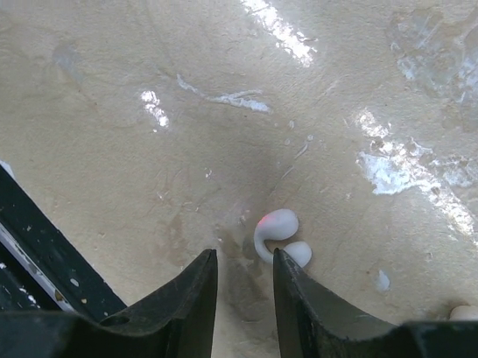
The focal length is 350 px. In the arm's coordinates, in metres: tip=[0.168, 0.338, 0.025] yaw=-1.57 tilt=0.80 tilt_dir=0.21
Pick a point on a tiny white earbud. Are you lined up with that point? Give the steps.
Tiny white earbud: pixel (278, 225)
Where the gripper would land if lowered straight down: (251, 250)
Offset right in the picture ≈ 0.013 m
Offset up in the picture ≈ 0.013 m
Picture right, in the arm's axes = (cos(yaw), sin(yaw)) = (cos(-1.57), sin(-1.57)) = (0.001, -1.000)
Picture up, in the arm's axes = (-sin(yaw), cos(yaw)) = (1.000, 0.001)
Move = offset right × picture right + offset up × picture up = 0.013 × (0.001, -1.000) + 0.013 × (1.000, 0.001) = (0.013, -0.013) m
Target = tip + move = (0.168, 0.338) + (0.013, -0.013) = (0.181, 0.325) m
Distance to move = √(0.013² + (-0.013)²) = 0.018 m
Lined up (within 0.02 m)? 0.018 < 0.02, so yes
